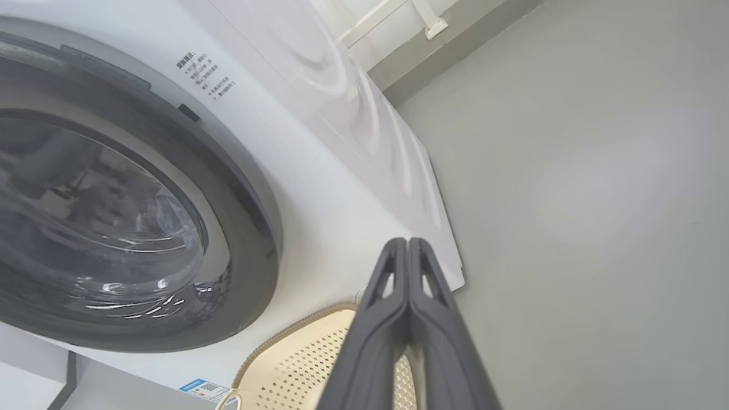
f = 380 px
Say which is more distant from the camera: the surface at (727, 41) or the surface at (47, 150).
surface at (727, 41)

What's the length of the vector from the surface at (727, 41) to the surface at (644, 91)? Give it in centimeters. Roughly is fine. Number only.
14

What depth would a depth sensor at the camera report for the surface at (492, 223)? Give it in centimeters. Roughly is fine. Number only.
66

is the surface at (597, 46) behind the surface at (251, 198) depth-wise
Yes.

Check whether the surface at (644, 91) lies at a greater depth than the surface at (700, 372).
Yes.

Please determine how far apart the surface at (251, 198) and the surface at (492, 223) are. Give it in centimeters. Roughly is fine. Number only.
44

